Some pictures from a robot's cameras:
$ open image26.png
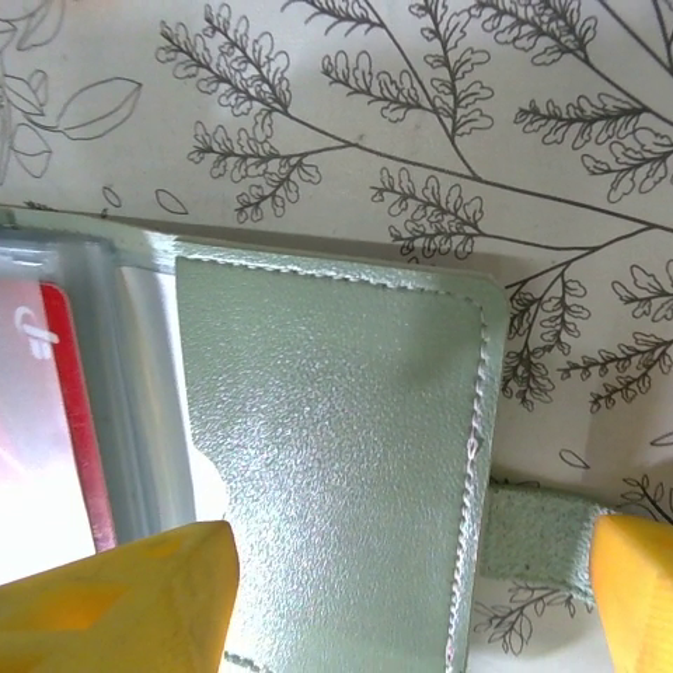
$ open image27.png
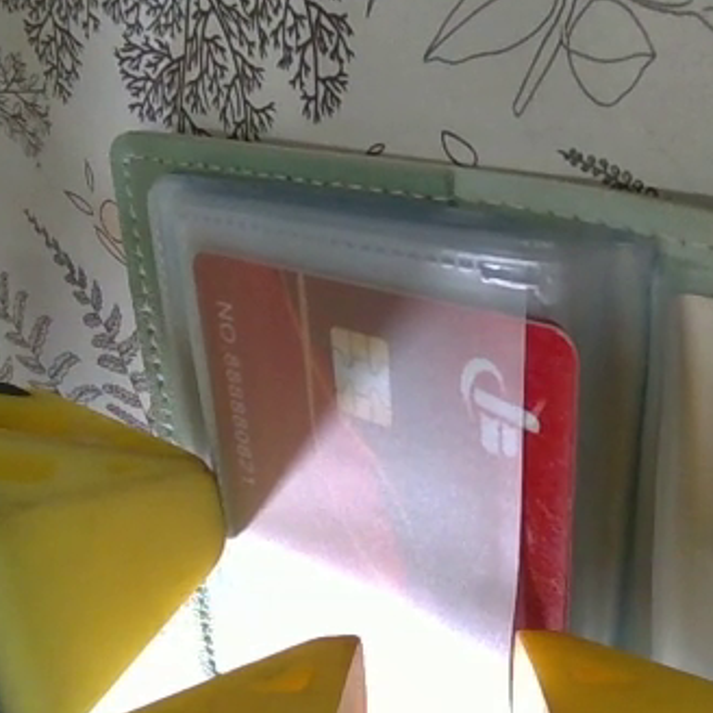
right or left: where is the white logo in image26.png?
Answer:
left
